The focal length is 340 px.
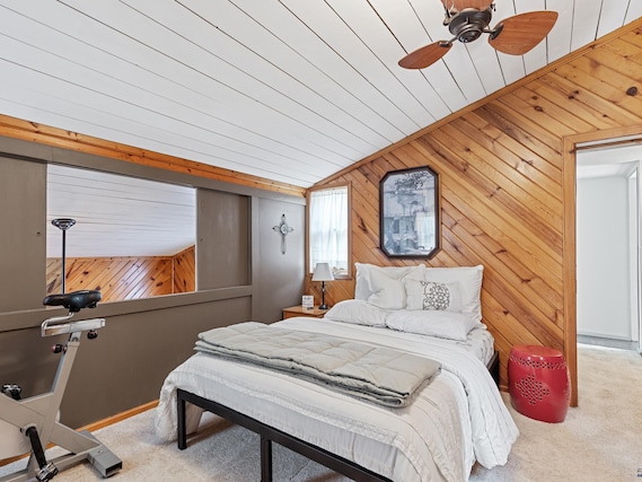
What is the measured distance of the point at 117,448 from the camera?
2.18 m

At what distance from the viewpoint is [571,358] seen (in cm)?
290

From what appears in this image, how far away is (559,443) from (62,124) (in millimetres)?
3874

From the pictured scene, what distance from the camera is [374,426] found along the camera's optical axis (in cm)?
139

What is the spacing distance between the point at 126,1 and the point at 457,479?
2477 millimetres

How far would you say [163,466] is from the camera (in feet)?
6.56

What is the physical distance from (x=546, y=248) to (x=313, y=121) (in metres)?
2.29

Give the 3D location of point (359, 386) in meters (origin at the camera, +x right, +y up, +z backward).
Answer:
(0.17, -0.65, -1.53)

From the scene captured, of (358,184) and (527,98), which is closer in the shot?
(527,98)

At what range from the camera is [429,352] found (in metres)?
2.08

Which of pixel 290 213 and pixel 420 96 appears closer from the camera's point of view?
pixel 420 96

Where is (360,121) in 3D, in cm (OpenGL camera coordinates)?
(36, 109, -312)

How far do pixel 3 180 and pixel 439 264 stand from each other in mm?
3550

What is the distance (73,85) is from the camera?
1.87m

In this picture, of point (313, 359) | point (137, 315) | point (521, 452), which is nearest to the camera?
point (313, 359)

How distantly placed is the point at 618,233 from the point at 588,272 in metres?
0.61

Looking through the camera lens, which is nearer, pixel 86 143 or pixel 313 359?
pixel 313 359

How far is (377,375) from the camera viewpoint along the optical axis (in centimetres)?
156

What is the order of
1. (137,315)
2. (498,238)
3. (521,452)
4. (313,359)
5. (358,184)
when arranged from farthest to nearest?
1. (358,184)
2. (498,238)
3. (137,315)
4. (521,452)
5. (313,359)

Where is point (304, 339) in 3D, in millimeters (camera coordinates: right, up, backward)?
(-114, -639, -2206)

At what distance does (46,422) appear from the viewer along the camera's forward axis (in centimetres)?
188

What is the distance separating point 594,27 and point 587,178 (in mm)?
2702

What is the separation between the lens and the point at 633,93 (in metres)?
2.72
